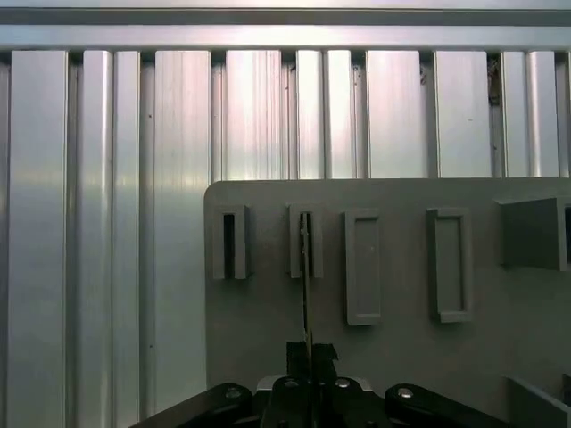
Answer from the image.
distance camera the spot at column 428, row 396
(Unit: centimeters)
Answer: 10.7
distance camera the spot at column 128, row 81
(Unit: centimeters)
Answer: 19.8
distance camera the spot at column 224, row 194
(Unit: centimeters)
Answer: 19.0
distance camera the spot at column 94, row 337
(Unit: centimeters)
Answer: 19.1
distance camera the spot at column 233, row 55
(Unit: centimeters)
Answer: 19.9
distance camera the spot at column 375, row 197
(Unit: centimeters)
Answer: 19.0
